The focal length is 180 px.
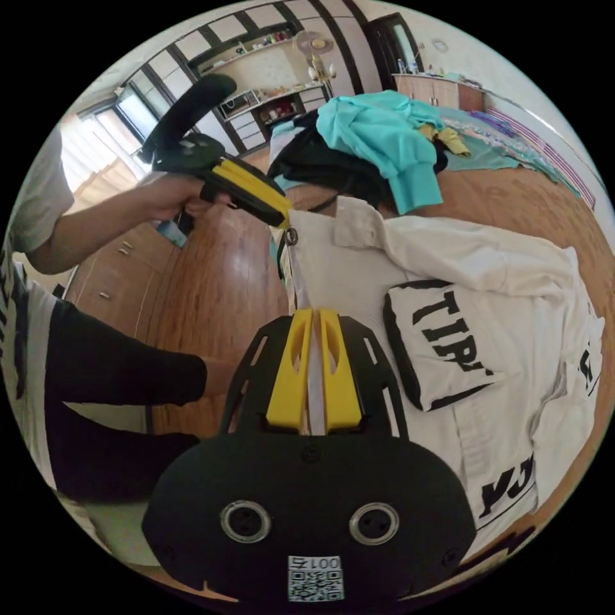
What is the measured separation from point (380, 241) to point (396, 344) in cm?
12.9

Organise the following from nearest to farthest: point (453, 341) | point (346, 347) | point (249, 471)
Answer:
point (249, 471), point (346, 347), point (453, 341)

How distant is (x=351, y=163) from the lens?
0.884 feet

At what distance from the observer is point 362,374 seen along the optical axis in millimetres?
76

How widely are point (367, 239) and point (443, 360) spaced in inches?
6.83

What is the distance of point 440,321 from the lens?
18.2 cm

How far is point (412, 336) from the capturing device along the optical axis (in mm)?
184

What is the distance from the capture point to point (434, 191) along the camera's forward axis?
224 millimetres

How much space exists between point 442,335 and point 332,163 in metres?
0.363

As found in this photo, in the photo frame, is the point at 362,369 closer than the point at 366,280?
Yes

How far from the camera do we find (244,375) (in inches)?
2.92

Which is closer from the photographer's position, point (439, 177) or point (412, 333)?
point (412, 333)

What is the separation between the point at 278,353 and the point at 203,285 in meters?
1.767

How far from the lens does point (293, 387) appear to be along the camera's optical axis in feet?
0.233

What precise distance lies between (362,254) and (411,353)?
5.42 inches

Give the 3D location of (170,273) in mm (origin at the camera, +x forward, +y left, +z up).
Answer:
(1746, 1671, 499)

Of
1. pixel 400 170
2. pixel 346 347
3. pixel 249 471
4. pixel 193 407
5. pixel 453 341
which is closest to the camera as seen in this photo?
pixel 249 471

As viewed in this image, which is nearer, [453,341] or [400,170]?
[453,341]

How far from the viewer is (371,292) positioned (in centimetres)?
21.2

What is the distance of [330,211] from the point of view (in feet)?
0.961

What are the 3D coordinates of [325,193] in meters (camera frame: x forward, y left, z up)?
(0.313, -0.033, 0.246)

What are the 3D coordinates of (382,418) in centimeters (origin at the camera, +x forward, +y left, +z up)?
(5.9, -2.8, -3.9)

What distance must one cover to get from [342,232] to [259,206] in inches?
4.13
